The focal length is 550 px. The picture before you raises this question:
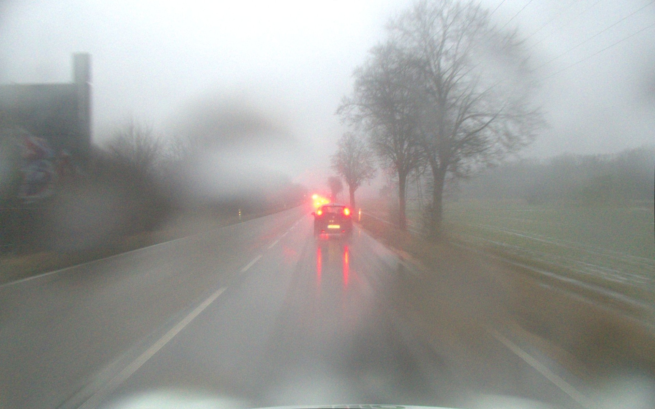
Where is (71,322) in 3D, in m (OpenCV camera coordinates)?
(-3.27, 1.45, 6.91)

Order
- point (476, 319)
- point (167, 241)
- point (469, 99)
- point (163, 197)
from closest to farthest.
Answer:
1. point (476, 319)
2. point (167, 241)
3. point (469, 99)
4. point (163, 197)

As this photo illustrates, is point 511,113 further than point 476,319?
Yes

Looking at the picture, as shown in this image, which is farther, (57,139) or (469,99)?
(469,99)

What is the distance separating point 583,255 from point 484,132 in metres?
13.0

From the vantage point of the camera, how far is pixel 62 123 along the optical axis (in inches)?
691

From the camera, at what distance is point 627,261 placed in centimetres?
3074

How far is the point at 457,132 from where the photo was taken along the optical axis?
90.8 ft

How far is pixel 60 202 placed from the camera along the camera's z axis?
56.9ft

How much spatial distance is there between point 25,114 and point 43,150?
1.30 metres

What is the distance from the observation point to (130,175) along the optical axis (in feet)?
98.7

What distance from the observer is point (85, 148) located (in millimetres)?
17625

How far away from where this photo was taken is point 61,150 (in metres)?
17.6

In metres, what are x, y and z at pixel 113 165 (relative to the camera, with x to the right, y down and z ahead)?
(-11.83, -1.84, 29.71)

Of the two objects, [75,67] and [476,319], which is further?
[75,67]

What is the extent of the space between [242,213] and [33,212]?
2267cm

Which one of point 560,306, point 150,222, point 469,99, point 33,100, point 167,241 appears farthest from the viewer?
point 150,222

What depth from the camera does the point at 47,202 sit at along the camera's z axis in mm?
17719

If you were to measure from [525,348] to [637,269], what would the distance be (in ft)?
78.1

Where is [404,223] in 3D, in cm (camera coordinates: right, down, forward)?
(505, 146, 3887)

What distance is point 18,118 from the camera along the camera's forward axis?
55.2 feet

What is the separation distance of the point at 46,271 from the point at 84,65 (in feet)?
27.3

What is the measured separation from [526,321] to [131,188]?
26.6 meters
